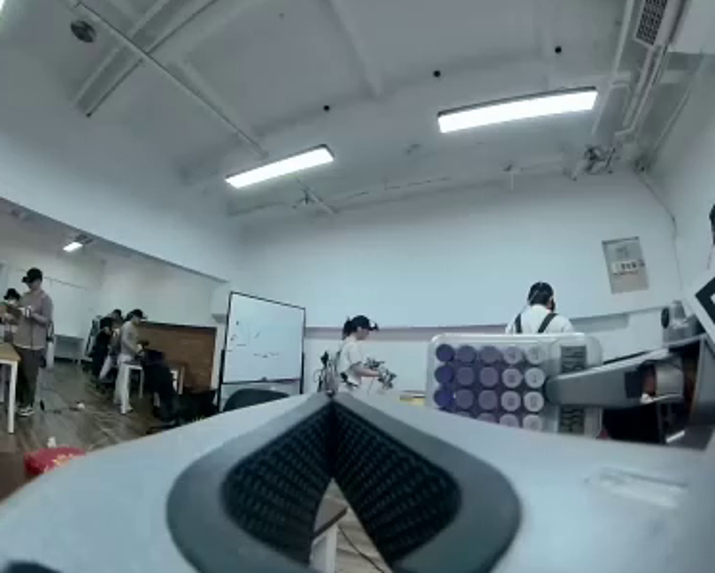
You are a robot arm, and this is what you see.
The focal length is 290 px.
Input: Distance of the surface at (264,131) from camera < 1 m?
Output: No
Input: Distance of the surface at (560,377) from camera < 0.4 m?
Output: Yes
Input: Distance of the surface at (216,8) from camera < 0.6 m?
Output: No
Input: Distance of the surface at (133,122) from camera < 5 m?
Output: Yes
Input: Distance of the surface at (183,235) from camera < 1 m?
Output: No
